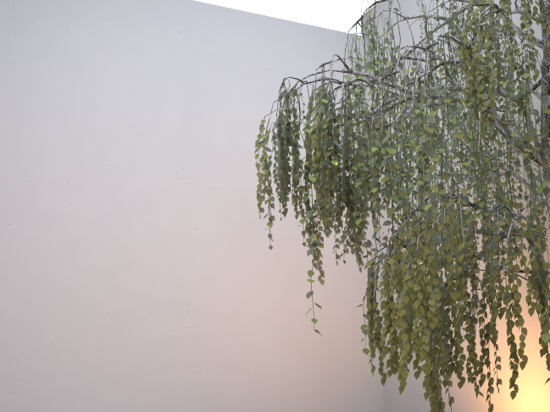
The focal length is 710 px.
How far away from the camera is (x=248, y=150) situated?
4941 millimetres

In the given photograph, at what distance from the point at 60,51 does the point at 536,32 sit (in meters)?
2.67

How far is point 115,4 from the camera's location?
477 cm

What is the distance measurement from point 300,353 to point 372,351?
7.89 ft

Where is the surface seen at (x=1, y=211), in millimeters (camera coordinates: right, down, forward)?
(-1365, 40, 4316)

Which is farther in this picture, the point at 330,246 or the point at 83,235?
the point at 330,246

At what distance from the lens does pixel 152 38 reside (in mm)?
4821

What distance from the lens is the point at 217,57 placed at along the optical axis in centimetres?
497

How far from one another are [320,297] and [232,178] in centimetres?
98

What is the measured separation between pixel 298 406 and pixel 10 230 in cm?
194

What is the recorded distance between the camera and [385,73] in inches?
125

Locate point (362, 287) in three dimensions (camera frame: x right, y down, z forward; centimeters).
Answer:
(60, 57, 510)

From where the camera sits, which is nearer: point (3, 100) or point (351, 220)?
point (351, 220)

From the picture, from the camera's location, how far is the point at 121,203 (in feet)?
15.0

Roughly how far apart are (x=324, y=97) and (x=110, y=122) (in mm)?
2213

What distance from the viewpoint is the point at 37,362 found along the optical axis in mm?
4242

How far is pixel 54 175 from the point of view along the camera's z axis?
445cm

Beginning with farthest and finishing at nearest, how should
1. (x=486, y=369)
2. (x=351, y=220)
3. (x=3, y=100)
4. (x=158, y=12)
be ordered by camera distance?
(x=158, y=12) > (x=3, y=100) > (x=486, y=369) > (x=351, y=220)

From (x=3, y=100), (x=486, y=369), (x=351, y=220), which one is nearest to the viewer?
(x=351, y=220)

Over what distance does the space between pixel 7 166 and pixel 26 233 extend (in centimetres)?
37

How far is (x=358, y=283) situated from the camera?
16.7 feet

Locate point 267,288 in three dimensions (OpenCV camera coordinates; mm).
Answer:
(-40, 532, 4819)
